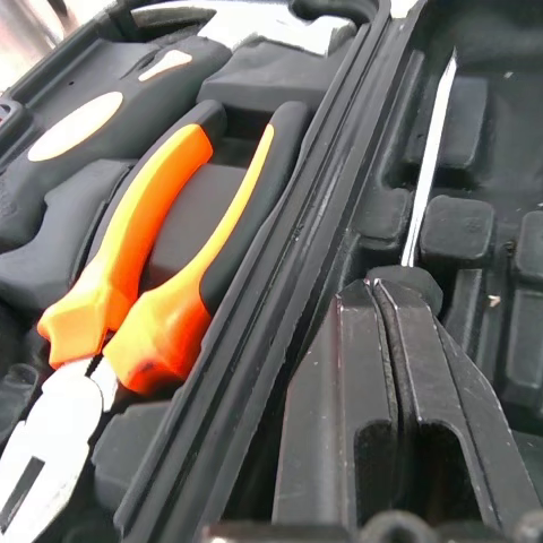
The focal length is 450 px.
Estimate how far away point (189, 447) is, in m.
0.084
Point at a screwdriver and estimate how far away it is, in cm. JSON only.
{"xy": [157, 328], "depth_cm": 10.1}
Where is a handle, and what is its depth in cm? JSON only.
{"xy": [152, 353], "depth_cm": 9.8}
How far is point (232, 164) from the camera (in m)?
0.148
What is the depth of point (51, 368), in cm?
10.8
